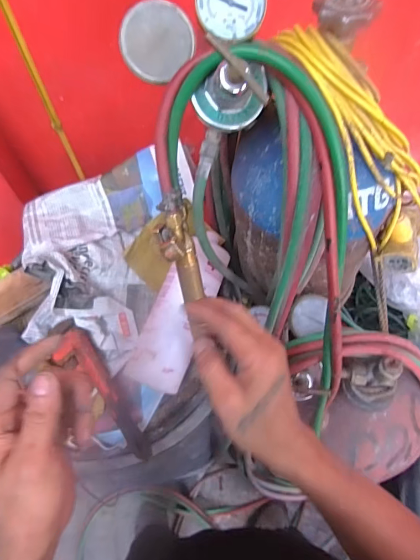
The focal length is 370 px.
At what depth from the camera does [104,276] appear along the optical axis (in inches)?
22.76

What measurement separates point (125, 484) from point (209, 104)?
1.296m

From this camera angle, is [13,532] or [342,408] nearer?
[13,532]

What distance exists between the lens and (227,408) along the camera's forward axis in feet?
0.987

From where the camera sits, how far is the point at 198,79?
1.078 ft

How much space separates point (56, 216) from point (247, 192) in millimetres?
322

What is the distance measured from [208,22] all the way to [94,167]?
544 mm

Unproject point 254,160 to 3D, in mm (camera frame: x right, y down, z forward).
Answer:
(56, -150, 454)

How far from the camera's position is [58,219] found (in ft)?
1.962

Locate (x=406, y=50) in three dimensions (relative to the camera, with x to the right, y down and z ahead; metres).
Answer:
(0.432, -0.503, 0.769)

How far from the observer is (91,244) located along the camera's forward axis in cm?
58.6

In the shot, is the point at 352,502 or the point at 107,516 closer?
the point at 352,502

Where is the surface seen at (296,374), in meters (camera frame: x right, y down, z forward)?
(0.113, 0.123, 0.487)

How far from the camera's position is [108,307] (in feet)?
1.842

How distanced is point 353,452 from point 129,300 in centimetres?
41.7

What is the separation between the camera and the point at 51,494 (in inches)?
10.62

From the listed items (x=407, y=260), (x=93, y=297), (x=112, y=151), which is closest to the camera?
(x=407, y=260)

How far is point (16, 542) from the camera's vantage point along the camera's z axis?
0.263m

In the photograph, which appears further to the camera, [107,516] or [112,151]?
[107,516]

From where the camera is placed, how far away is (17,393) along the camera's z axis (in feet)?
0.956

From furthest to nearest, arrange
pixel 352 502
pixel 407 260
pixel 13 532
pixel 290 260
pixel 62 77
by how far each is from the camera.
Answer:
pixel 62 77
pixel 407 260
pixel 290 260
pixel 352 502
pixel 13 532

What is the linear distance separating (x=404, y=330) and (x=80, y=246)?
1.117m

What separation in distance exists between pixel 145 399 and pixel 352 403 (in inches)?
12.24
